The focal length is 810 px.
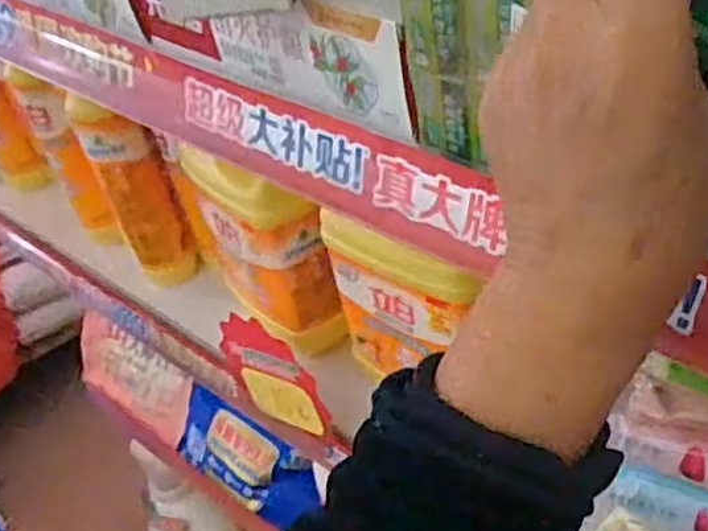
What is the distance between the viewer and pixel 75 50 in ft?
1.95

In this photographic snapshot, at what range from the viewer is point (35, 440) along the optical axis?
192.1 cm

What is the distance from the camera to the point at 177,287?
90.8cm

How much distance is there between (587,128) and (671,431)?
0.32 meters

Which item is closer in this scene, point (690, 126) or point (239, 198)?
point (690, 126)

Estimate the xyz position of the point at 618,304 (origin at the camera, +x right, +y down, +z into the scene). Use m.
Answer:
(0.079, 0.012, 0.232)

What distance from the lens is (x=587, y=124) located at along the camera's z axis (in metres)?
0.22

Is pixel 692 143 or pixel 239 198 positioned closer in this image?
pixel 692 143

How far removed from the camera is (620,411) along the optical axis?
1.682 ft

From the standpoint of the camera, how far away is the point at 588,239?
0.23 metres

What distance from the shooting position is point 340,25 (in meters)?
0.42

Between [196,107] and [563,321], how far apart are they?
33.0 centimetres

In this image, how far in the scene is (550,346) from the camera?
0.792 feet

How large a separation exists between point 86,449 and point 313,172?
167.8 cm

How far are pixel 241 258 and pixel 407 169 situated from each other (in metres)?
0.35

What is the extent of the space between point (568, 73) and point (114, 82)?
1.334 feet

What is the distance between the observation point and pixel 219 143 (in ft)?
1.68

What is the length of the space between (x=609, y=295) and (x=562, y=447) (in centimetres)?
5.2

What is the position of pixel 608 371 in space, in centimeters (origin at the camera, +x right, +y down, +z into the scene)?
(7.9, 3.3, 24.1)

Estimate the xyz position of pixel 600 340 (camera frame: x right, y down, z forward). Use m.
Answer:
(0.075, 0.023, 0.237)
